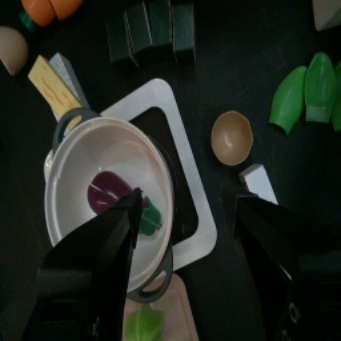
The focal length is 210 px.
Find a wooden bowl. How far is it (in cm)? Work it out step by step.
Location: (233, 133)
Edges: (211, 138), (252, 138)
Apparent size = 252 - 211 = 41 px
Actual size ≈ 4.0 cm
Distance from the camera = focal length · actual size / apparent size = 210 · 4.0 / 41 = 20.5 cm
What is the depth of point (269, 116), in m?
0.224
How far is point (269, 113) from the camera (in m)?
0.224
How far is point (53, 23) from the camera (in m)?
0.256
